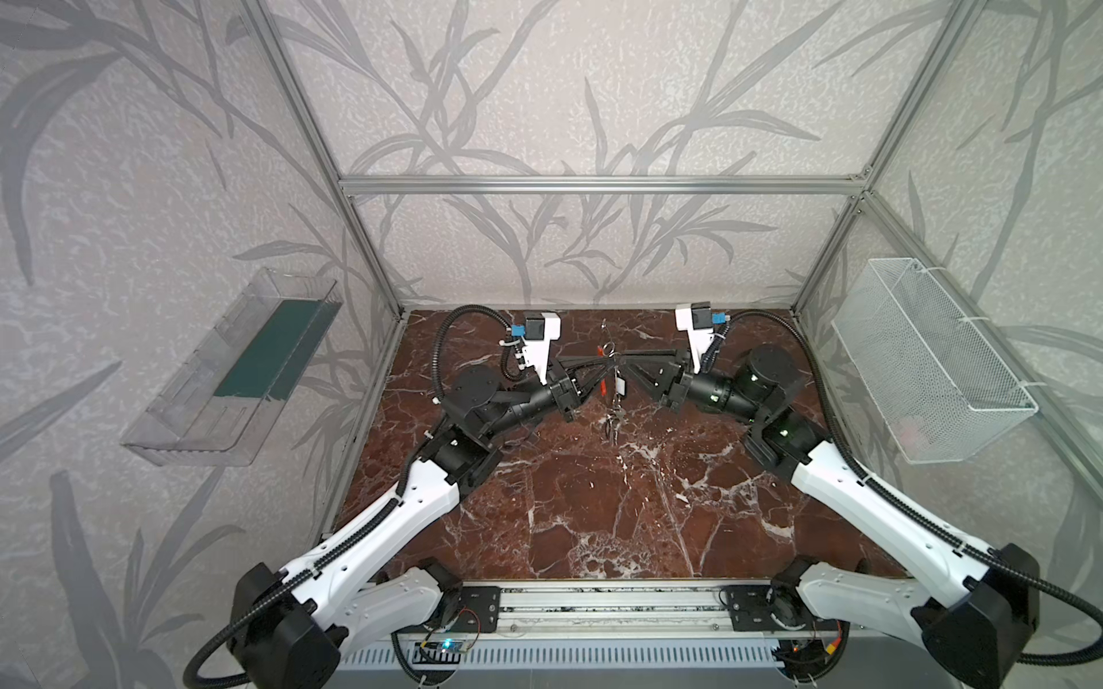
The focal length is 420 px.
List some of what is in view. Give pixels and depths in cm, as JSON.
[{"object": "metal keyring plate red handle", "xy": [609, 353], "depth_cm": 61.2}, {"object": "aluminium frame profiles", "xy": [997, 348], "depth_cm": 66.2}, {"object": "white wire mesh basket", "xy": [944, 393], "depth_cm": 64.1}]
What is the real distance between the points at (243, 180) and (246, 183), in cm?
0.8
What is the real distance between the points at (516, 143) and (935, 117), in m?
0.831
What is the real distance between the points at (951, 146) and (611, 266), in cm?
73.5
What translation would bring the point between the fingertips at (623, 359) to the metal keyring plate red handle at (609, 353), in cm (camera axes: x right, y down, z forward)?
-2.0, -0.8, -1.2
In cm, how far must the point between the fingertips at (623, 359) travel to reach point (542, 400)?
13.8
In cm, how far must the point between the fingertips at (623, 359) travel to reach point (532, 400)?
15.0
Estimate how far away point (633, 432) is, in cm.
98.3
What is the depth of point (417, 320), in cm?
122.2
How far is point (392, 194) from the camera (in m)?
1.004
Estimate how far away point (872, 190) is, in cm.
97.2
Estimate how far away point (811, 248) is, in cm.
113.9
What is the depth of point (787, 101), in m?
0.863
